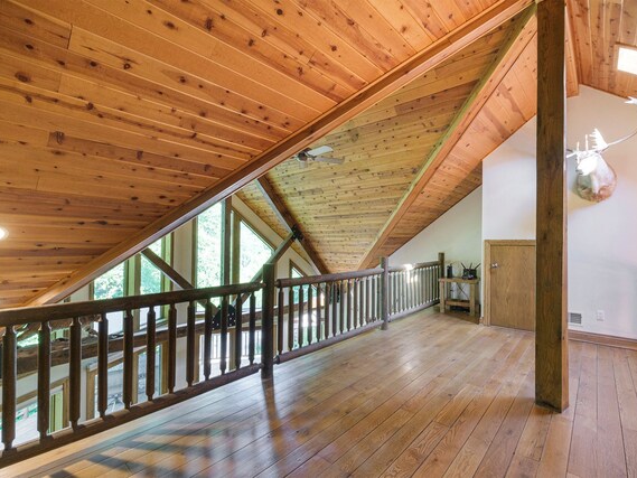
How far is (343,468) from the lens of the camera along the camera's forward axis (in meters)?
1.69

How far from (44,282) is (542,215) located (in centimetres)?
433

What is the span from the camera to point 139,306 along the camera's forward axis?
2034 millimetres

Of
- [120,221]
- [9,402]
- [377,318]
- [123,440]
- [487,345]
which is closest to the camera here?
[9,402]

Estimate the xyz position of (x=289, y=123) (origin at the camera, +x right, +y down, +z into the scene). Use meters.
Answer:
(-0.22, -0.89, 2.48)

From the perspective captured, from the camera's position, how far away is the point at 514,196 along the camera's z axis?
4375mm

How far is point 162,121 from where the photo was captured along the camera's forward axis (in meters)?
1.97

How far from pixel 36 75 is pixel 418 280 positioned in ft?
16.8

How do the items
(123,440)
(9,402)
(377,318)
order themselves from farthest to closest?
(377,318) > (123,440) > (9,402)

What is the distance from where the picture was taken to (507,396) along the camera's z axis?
8.03 feet

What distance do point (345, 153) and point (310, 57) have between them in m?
2.51

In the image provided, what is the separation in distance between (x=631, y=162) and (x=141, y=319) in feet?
25.3

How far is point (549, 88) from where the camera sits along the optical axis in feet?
7.52

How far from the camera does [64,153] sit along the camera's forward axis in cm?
187

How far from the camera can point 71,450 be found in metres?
1.88

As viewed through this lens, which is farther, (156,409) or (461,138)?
(461,138)

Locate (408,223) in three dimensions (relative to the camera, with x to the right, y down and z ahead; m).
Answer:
(1.59, -0.28, 5.69)

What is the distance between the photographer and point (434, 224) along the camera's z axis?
6.12 meters

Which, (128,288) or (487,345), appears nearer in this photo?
(487,345)

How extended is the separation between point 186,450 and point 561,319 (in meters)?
2.56

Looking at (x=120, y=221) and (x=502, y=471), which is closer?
(x=502, y=471)

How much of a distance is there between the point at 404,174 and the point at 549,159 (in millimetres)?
2254

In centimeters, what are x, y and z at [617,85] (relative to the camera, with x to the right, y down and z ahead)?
(321, -165, 342)
